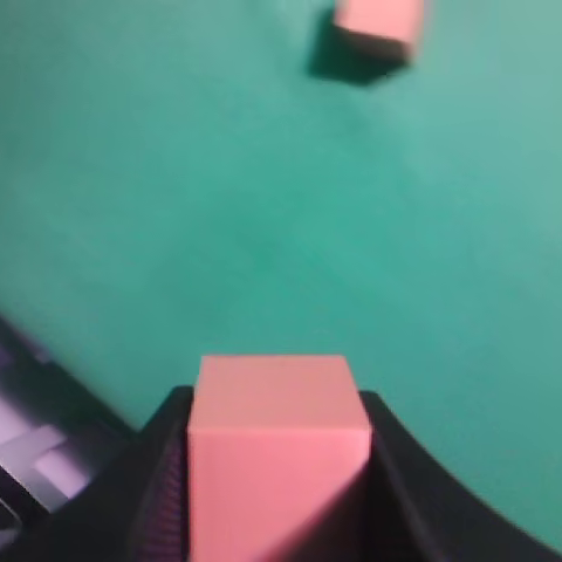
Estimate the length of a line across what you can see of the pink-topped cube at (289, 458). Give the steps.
Real size ≈ 3.1 cm
Edge pixels: (189, 458), (368, 458)
Apparent size = 368 − 189 = 179 px
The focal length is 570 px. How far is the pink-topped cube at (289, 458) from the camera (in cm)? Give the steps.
Depth = focal length × real size ÷ apparent size = 570 × 3.1 ÷ 179 = 9.9 cm
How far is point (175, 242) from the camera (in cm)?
30.3
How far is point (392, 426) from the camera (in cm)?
9.9
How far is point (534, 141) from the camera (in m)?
0.252
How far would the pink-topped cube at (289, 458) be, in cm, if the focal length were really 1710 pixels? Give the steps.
Depth = focal length × real size ÷ apparent size = 1710 × 3.1 ÷ 179 = 29.6 cm
